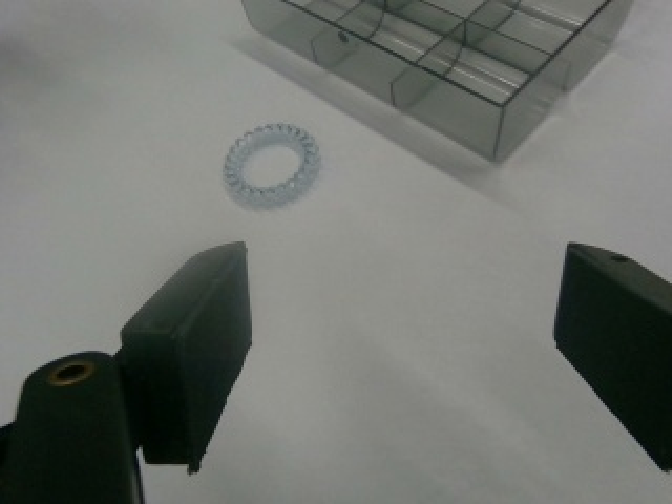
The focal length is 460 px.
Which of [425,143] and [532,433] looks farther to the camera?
[425,143]

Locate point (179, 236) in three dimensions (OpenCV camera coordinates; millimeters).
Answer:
(-77, -8, 230)

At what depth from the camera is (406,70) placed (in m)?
0.20

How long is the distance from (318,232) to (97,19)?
25.7cm

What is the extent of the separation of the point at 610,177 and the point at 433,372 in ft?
0.41

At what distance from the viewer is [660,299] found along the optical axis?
72 millimetres

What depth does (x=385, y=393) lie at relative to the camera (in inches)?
6.92

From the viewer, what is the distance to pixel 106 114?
11.22 inches

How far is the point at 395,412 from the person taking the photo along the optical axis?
172 millimetres

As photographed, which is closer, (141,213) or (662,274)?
(662,274)

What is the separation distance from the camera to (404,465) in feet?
0.53

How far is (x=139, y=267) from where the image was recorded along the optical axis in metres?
0.23

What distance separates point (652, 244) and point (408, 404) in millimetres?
123

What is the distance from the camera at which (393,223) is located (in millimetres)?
211

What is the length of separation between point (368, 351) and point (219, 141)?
14.7 cm

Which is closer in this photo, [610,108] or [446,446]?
[446,446]

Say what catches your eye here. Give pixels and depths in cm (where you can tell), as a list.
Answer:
- box (442, 53): 25.5 cm
- ring (271, 164)

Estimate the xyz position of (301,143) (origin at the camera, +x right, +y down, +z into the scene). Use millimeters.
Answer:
(-18, -57, 240)
